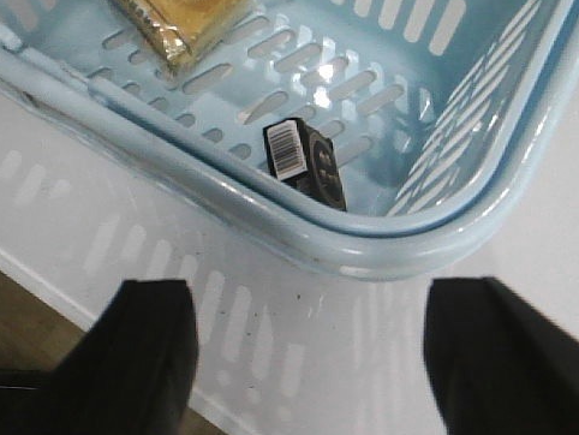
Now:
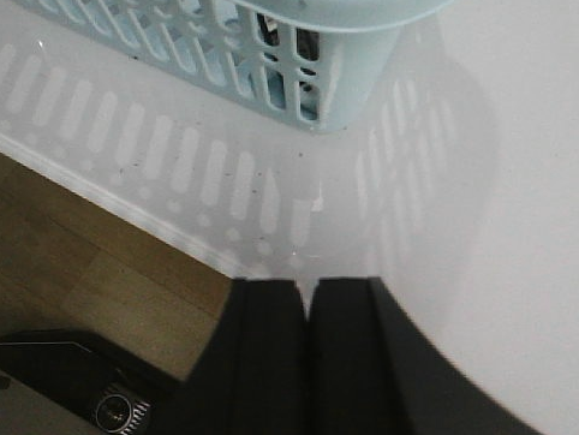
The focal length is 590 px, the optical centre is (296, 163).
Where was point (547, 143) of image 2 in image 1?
[546, 304]
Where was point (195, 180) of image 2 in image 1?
hidden
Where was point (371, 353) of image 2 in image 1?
on the gripper
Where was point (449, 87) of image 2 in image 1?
hidden
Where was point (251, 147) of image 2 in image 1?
[249, 282]
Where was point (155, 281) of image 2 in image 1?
hidden
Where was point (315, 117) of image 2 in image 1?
hidden
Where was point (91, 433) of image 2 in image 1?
out of view
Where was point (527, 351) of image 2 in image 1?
out of view
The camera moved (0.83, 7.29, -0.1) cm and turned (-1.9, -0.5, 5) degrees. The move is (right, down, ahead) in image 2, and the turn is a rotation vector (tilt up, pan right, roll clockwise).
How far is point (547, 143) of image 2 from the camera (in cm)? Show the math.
In image 1: (546, 304)
Lens distortion: small
Without the rotation = (546, 304) rotated by (1.9, 0.5, -5) degrees = (561, 262)
Parallax in y = 262 - 143 = 119 px
Pixels from centre = 262 - 163 = 99 px
Depth = (focal length · move down - pixels from centre · move ahead) / parallax = (590 · 7.29 - 99 · (-0.1)) / 119 = (4301.1 - (-9.9)) / 119 = 4311 / 119 = 36.2 cm
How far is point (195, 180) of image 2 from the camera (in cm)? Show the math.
In image 1: hidden, so can't triangulate
Depth ≈ 35.6 cm
